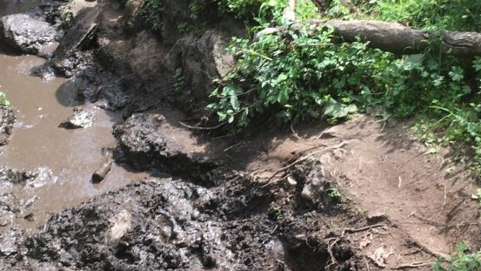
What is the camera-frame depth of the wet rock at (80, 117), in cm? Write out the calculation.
Edges: (60, 123), (94, 119)
Real size parallel to the image plane ~ 36.4 cm
Apparent size = sqrt((94 - 60)**2 + (123 - 119)**2) = 34 px
Focal length ~ 670 px
Distance = focal length * real size / apparent size = 670 * 36.4 / 34 = 717.3 cm
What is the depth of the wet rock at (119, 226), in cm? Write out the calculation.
Edges: (119, 211), (119, 240)
Real size parallel to the image plane ~ 23.4 cm
Apparent size = 240 - 211 = 29 px
Distance = focal length * real size / apparent size = 670 * 23.4 / 29 = 540.6 cm
